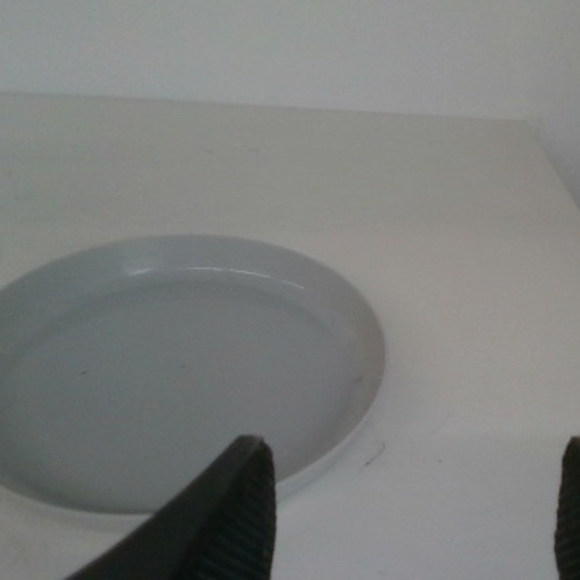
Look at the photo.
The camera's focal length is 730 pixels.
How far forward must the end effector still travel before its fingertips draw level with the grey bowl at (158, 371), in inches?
7.8 inches
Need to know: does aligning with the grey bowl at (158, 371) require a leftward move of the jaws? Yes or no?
yes
